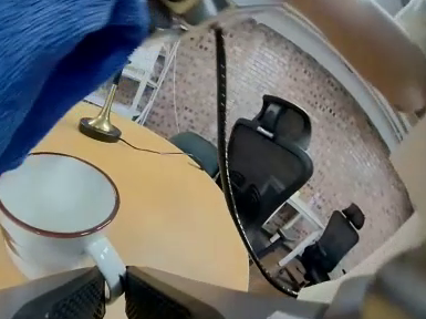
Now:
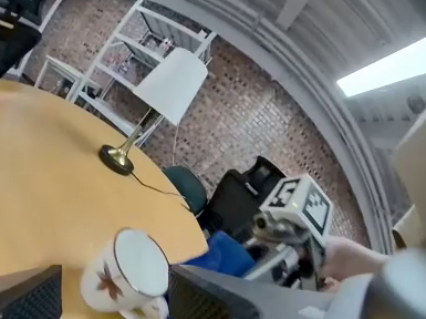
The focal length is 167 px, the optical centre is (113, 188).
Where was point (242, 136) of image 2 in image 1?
[244, 89]
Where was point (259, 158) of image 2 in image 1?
[265, 98]
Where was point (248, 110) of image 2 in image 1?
[242, 60]
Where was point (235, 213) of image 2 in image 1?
[255, 168]
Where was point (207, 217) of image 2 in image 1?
[227, 178]
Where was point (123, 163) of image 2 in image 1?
[107, 129]
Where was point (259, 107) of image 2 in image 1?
[253, 55]
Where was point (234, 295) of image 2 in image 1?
on the gripper
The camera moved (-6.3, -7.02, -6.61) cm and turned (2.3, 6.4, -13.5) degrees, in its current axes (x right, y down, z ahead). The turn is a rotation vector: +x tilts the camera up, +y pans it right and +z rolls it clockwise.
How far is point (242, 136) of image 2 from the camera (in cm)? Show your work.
In image 1: (244, 89)
Lens distortion: too large to triangulate
Depth: about 178.9 cm
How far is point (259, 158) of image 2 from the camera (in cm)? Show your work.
In image 1: (265, 98)
Lens distortion: too large to triangulate
Depth: about 73.8 cm
